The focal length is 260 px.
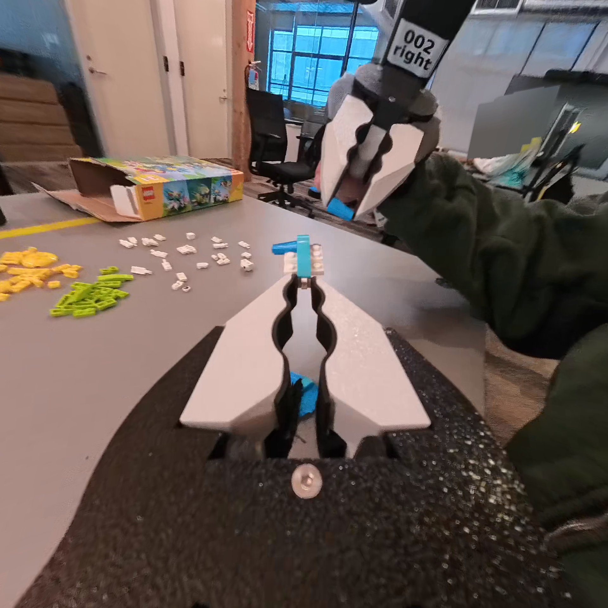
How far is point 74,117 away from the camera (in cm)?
287.8

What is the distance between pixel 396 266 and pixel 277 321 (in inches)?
16.14

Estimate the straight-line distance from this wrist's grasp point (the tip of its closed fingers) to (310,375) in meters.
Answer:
0.116

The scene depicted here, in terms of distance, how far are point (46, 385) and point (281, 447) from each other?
18.0 centimetres

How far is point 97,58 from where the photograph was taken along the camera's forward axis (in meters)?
2.817

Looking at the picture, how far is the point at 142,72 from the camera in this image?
126.36 inches

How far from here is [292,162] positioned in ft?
8.308

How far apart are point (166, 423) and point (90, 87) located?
4346mm

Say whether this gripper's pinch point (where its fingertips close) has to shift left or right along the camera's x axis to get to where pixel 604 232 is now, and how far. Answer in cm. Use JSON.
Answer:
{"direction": "right", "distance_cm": 29.8}

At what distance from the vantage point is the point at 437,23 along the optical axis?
18.0cm

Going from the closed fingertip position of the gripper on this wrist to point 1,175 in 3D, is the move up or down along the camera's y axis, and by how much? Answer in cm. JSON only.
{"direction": "up", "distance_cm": 65.9}

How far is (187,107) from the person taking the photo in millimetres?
3820

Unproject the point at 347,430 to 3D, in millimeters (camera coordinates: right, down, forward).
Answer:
(12, 35, 71)

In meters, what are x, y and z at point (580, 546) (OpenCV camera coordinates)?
(0.168, 0.147, 0.155)

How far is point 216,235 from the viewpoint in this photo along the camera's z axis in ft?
1.460

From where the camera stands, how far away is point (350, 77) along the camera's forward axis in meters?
0.205

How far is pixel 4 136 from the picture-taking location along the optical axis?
8.242ft

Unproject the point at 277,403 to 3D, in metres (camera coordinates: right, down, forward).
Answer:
(-0.007, 0.027, 0.069)

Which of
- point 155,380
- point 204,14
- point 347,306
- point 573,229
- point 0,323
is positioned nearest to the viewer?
point 347,306

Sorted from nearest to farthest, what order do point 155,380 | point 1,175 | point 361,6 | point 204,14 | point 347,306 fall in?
point 347,306, point 155,380, point 1,175, point 204,14, point 361,6

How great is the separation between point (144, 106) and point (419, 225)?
4579 mm

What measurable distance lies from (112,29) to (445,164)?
4.473m

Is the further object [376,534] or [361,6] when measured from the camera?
[361,6]

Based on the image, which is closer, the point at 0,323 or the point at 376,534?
the point at 376,534

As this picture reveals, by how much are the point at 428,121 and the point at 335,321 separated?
8.22 inches

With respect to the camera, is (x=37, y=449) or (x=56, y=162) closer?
(x=37, y=449)

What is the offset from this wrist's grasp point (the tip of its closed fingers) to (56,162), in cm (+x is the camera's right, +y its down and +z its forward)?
(-281.2, -158.8, 274.6)
